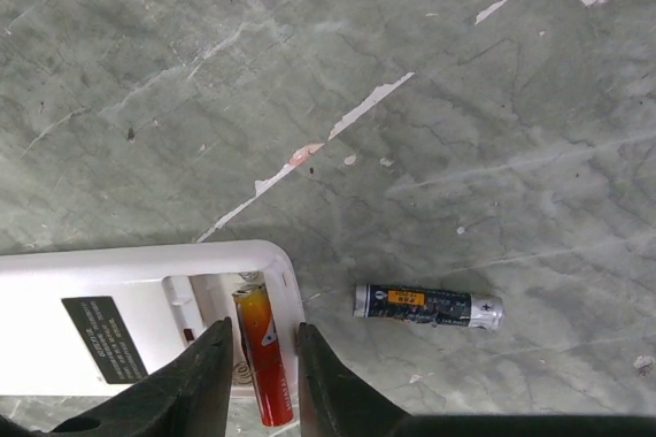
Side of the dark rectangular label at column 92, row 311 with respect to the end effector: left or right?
Left.
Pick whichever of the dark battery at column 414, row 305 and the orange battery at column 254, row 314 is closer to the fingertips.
The orange battery.
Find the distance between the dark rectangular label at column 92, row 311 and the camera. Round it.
15 cm.
